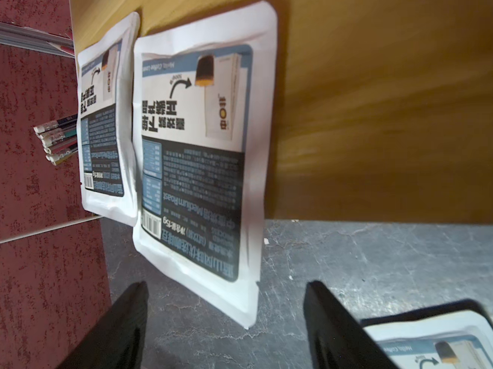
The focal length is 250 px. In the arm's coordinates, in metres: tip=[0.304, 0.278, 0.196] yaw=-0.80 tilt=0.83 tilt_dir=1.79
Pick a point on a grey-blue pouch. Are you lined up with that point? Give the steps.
Grey-blue pouch: pixel (198, 166)
Going straight down, the gripper lands at: (250, 280)
Offset right in the picture ≈ -0.030 m
Offset up in the picture ≈ 0.043 m
Picture right, in the arm's axes = (cos(yaw), sin(yaw)) = (cos(-0.80), sin(-0.80)) = (0.697, -0.717)
Picture up, in the arm's axes = (-sin(yaw), cos(yaw)) = (0.717, 0.697)
Move = offset right · picture right + offset up · picture up = -0.030 · (0.697, -0.717) + 0.043 · (0.717, 0.697) = (0.010, 0.051) m
New position = tip + move = (0.304, 0.278) + (0.010, 0.051) = (0.314, 0.329) m
Length of the move = √(0.010² + 0.051²) = 0.052 m
Lined up (within 0.02 m)? 0.052 ≥ 0.02, so no
